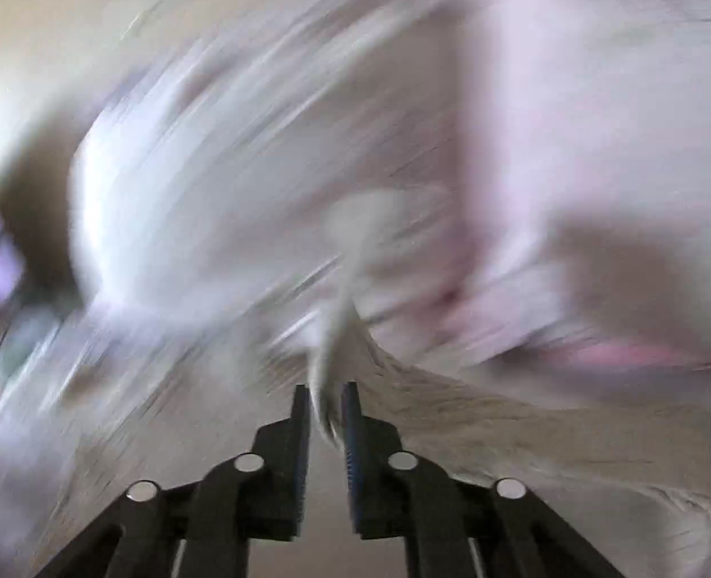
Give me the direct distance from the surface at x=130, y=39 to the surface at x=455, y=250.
They're about 20.2 in apart.
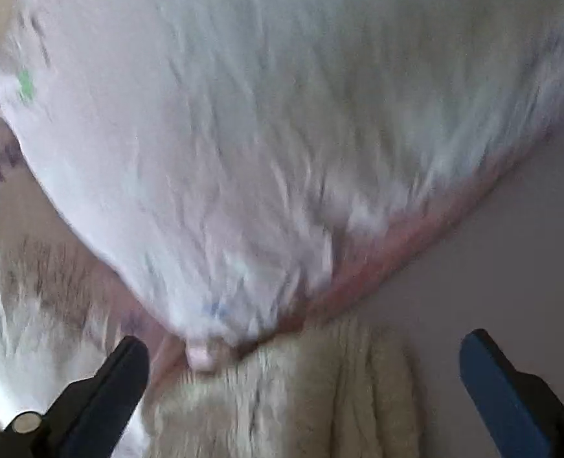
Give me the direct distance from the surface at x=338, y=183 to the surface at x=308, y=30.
They're about 3.1 in apart.
